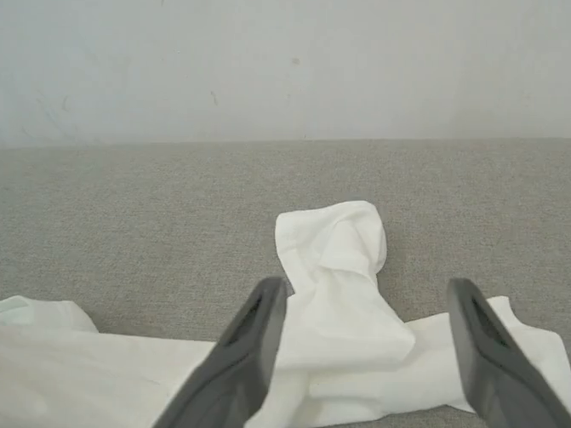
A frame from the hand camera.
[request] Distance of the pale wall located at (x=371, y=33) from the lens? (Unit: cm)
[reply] I'd estimate 52.6 centimetres.
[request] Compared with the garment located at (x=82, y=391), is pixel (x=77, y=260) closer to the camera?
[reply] no
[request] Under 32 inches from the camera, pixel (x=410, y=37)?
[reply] yes
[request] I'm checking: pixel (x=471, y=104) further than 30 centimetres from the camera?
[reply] yes
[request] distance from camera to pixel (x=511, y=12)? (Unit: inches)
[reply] Close to 18.6 inches.
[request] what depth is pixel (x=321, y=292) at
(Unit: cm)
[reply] I'd estimate 25.2 centimetres.
